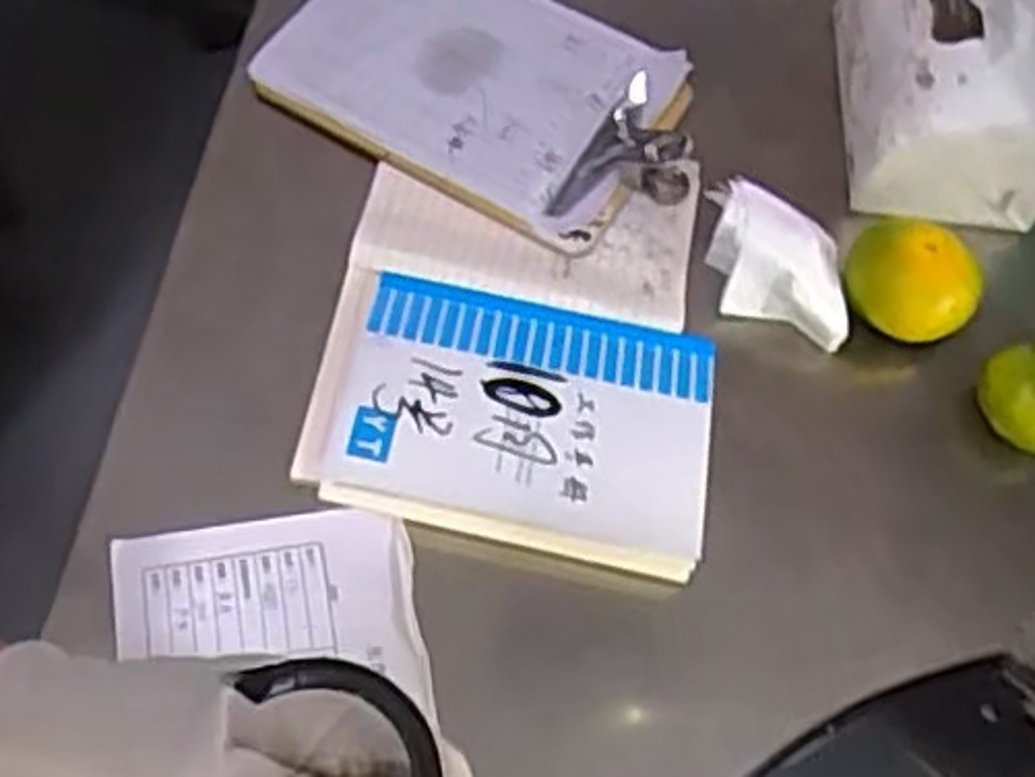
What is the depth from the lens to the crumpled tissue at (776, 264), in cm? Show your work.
Edges: (707, 191), (836, 351)
Actual size across the view: about 10.3 cm
Size in the image = sqrt((836 - 707)^2 + (351 - 191)^2) = 206 px
Focal length: about 1240 px
Distance from the camera = focal length * actual size / size in the image = 1240 * 10.3 / 206 = 62.0 cm
